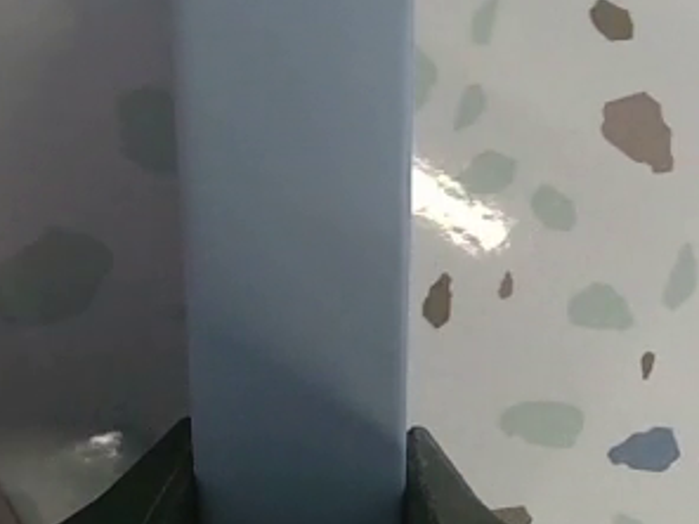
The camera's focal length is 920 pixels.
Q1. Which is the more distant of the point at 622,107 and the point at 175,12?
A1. point at 622,107

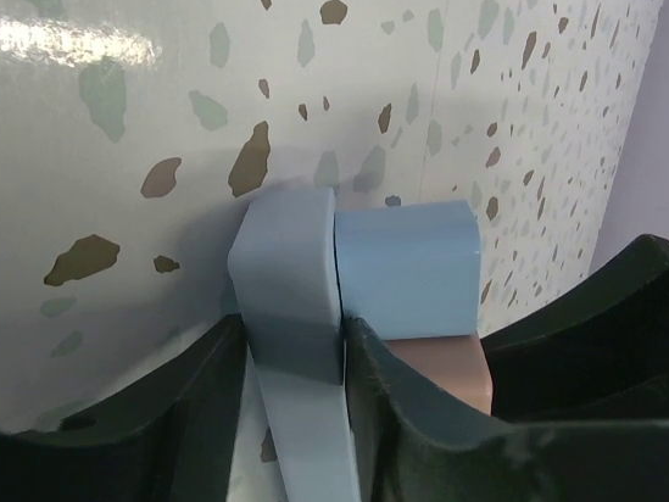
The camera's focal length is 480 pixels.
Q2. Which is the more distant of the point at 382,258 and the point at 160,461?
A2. point at 382,258

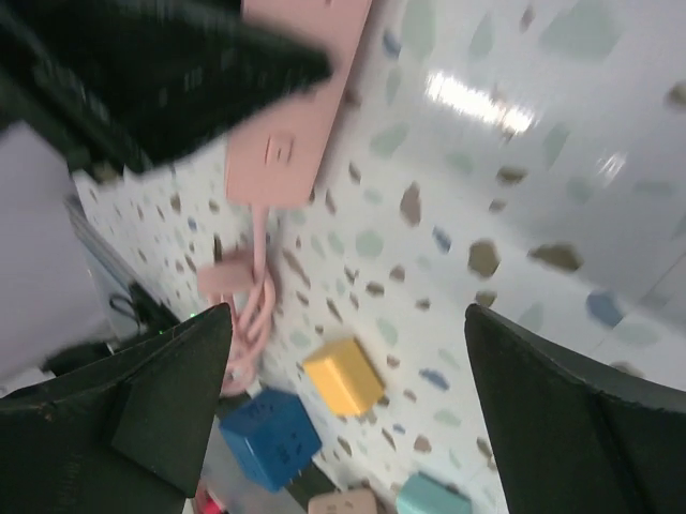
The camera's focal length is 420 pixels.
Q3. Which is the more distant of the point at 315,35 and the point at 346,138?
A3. point at 346,138

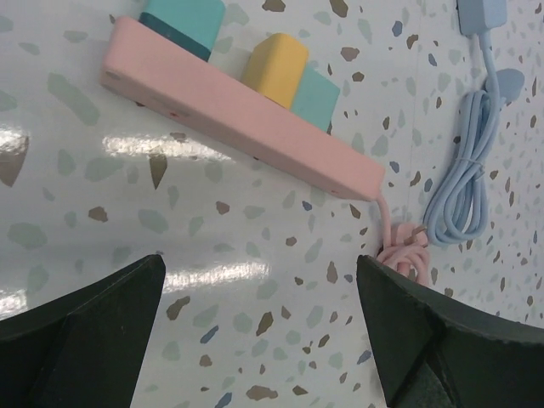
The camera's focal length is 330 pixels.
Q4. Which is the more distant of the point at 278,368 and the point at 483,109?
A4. point at 483,109

